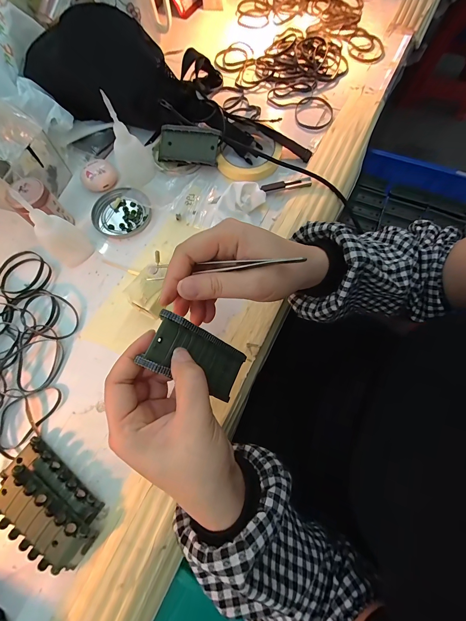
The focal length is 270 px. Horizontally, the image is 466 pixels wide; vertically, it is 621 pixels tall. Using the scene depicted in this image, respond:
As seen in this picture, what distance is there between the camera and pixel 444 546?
0.33 m

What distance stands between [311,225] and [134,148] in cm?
26.2

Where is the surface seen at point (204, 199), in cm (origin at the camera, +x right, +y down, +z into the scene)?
(-4.0, -15.4, 37.7)

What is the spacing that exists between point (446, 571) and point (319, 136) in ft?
1.94

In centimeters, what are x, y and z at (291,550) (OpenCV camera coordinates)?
(4.6, 18.8, 21.2)

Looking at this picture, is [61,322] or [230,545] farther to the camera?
[61,322]

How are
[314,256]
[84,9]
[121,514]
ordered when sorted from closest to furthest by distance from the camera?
1. [314,256]
2. [121,514]
3. [84,9]

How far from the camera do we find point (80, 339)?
0.32 metres

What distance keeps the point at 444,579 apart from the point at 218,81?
756 mm

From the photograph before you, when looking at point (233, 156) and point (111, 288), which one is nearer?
point (111, 288)

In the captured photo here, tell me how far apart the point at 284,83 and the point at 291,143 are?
5.61 inches

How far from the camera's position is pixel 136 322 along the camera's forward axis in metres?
0.32

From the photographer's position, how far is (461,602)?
0.944 ft

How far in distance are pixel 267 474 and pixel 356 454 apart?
0.27 metres

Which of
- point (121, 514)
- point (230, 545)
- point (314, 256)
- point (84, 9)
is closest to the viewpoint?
point (230, 545)

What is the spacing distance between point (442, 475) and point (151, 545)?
373 mm

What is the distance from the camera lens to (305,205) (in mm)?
360

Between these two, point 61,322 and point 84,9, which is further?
point 84,9

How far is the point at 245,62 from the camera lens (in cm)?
47.5

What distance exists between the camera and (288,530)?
222mm

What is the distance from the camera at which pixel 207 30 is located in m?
0.57

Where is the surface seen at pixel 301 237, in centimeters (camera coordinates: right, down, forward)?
(7.0, -7.5, 27.9)

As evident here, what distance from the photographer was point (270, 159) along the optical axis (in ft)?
1.24
